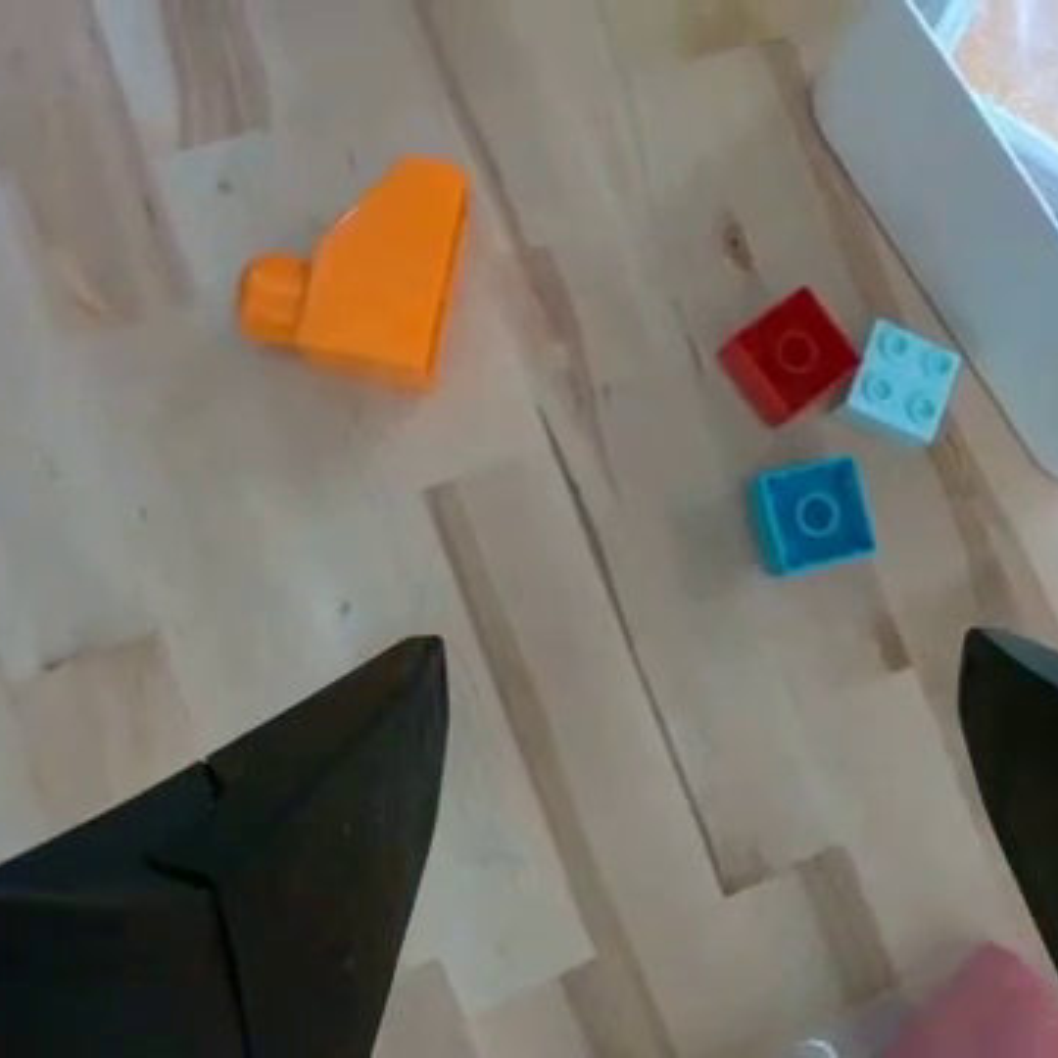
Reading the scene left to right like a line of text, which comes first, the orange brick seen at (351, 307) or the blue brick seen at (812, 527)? the orange brick
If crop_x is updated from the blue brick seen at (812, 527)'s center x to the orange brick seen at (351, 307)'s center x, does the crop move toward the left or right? left
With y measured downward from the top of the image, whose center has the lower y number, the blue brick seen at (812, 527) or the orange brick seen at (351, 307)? the orange brick
